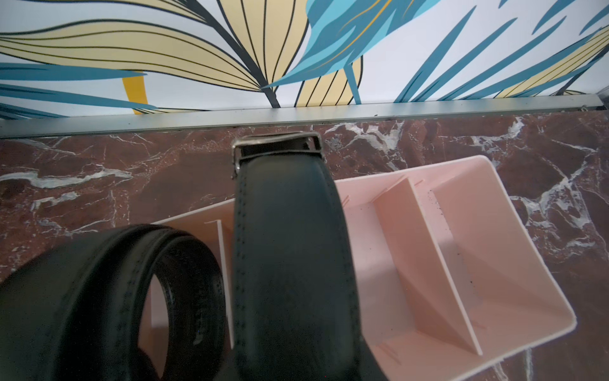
Relative to the end effector, the storage roll located at (461, 263) falls on the right.
The left-right offset of the metal rail located at (296, 115) with respect to the end effector is 0.6 cm to the left.
The approach depth from the fingertips to the metal rail located at (296, 115) is about 22.4 cm.
